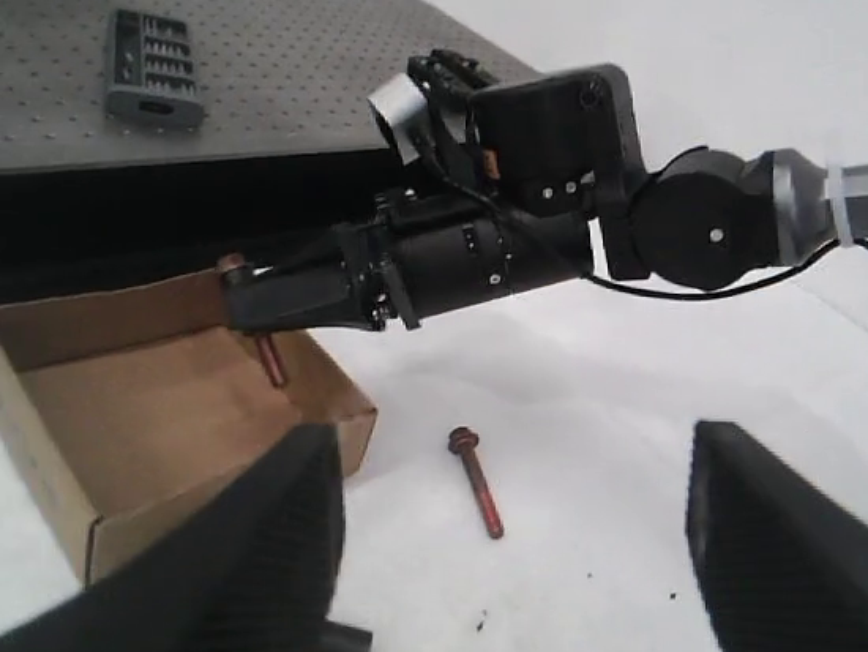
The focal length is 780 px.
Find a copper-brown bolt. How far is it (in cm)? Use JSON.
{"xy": [464, 441], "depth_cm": 48.1}
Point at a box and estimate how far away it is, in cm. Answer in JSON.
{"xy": [138, 406], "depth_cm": 43.9}
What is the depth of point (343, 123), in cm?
71.1
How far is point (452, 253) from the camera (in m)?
0.369
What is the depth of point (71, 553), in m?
0.350
